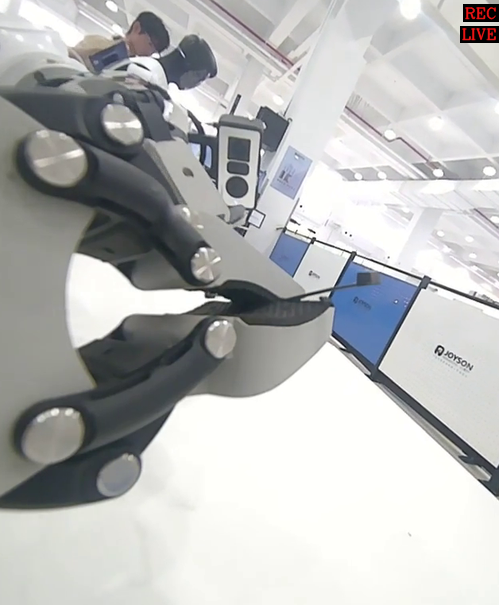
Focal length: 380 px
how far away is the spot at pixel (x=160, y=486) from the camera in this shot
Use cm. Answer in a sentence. Along the camera's viewing axis, the spot at pixel (x=160, y=486) is 21 cm out.
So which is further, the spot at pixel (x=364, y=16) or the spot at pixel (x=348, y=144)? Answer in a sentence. Of the spot at pixel (x=364, y=16) and the spot at pixel (x=348, y=144), the one sitting further away is the spot at pixel (x=348, y=144).
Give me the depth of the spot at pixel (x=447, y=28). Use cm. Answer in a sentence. The camera sees the spot at pixel (x=447, y=28) at a depth of 518 cm.
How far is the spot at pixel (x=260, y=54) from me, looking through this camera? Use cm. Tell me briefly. The spot at pixel (x=260, y=54) sits 708 cm from the camera.
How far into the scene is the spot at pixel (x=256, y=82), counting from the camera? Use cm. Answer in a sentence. The spot at pixel (x=256, y=82) lies at roughly 731 cm from the camera.
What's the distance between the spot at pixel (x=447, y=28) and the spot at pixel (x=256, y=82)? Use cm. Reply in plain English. Straight-line distance, the spot at pixel (x=447, y=28) to the spot at pixel (x=256, y=82): 357 cm.
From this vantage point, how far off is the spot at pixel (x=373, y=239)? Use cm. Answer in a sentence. Relative to the camera, the spot at pixel (x=373, y=239) sits at a depth of 782 cm.
